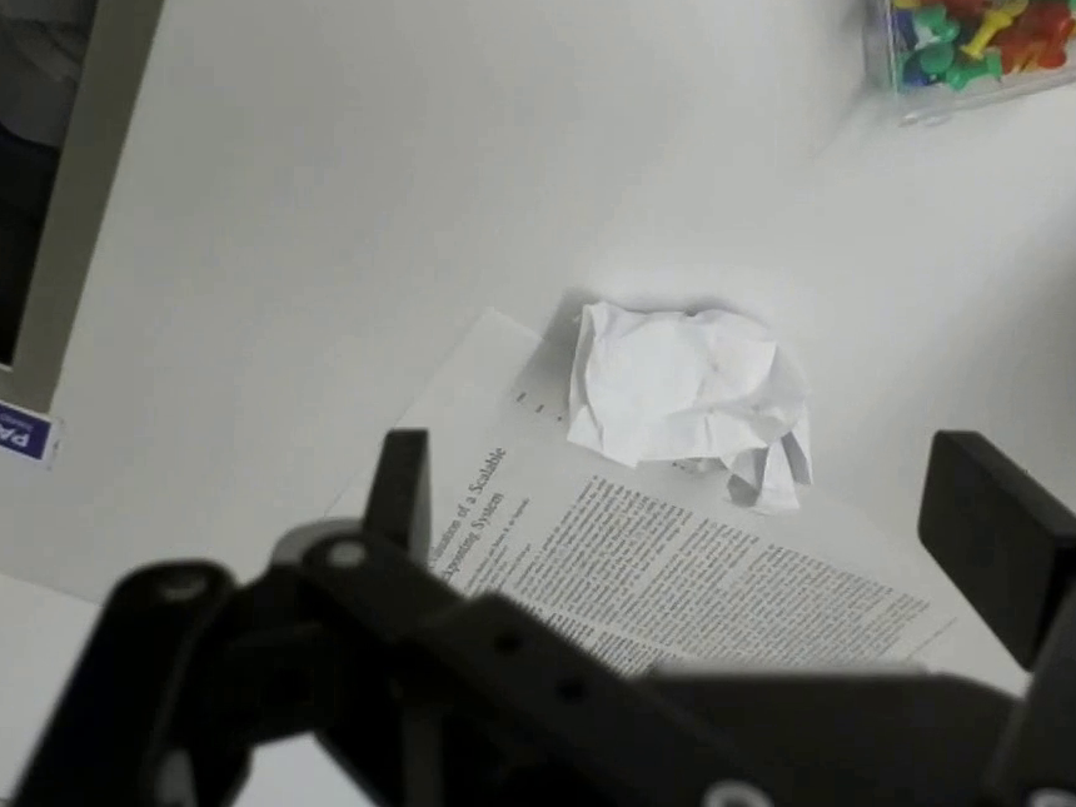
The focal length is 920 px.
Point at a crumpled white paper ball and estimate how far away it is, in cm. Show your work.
Position in the image: (687, 387)
Opposite edges: (576, 352), (807, 429)
Span in the image = √((807 − 576)² + (429 − 352)²) = 243 px
Physical span ≈ 9.9 cm
Depth = focal length × physical span / span in the image = 920 × 9.9 / 243 = 37.5 cm
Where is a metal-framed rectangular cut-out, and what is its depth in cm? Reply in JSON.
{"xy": [95, 143], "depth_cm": 31.1}
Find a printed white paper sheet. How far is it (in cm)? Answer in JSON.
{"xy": [731, 582], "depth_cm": 42.6}
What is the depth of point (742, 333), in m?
0.341
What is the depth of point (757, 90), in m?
0.287
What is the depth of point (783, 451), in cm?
37.5
